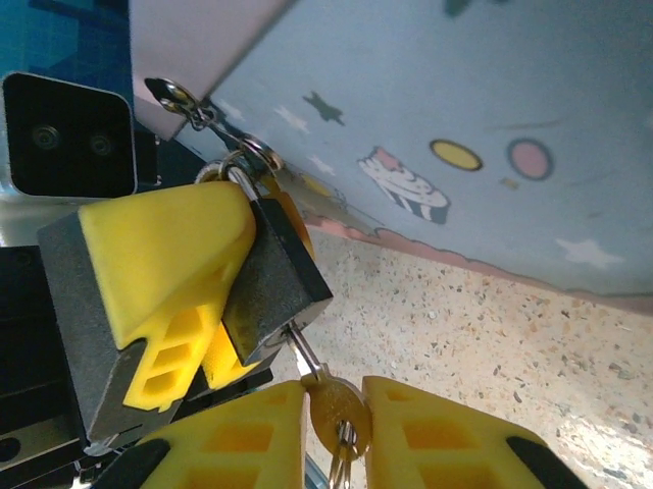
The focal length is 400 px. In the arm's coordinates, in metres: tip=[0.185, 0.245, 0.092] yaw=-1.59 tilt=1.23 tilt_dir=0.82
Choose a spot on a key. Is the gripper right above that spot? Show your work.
Key: pixel (337, 405)
Spot straight below the gripper: (562, 379)
Error right in the picture ≈ 0.012 m (measured parallel to the ground, though from here the point appears left of the landing spot)
Error up in the picture ≈ -0.001 m
Picture right, in the arm's axes = (cos(yaw), sin(yaw)) = (cos(-1.59), sin(-1.59)) = (-0.019, -1.000)
Picture up, in the arm's axes = (-sin(yaw), cos(yaw)) = (1.000, -0.019)
Move = error right · picture right + error up · picture up = 0.012 · (-0.019, -1.000) + (-0.001) · (1.000, -0.019) = (-0.001, -0.012) m
New position = tip + move = (0.185, 0.245) + (-0.001, -0.012) = (0.184, 0.233) m
Length of the move = √((-0.001)² + (-0.012)²) = 0.012 m
Lined up (within 0.02 m)? 0.012 < 0.02, so yes
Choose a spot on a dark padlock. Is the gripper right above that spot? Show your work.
Dark padlock: pixel (273, 277)
Spot straight below the gripper: (562, 379)
Error right in the picture ≈ 0.006 m (measured parallel to the ground, though from here the point appears left of the landing spot)
Error up in the picture ≈ 0.026 m
Picture right, in the arm's axes = (cos(yaw), sin(yaw)) = (cos(-1.59), sin(-1.59)) = (-0.019, -1.000)
Picture up, in the arm's axes = (-sin(yaw), cos(yaw)) = (1.000, -0.019)
Move = error right · picture right + error up · picture up = 0.006 · (-0.019, -1.000) + 0.026 · (1.000, -0.019) = (0.026, -0.006) m
New position = tip + move = (0.185, 0.245) + (0.026, -0.006) = (0.211, 0.239) m
Length of the move = √(0.026² + (-0.006)²) = 0.027 m
Lined up (within 0.02 m)? 0.027 ≥ 0.02, so no
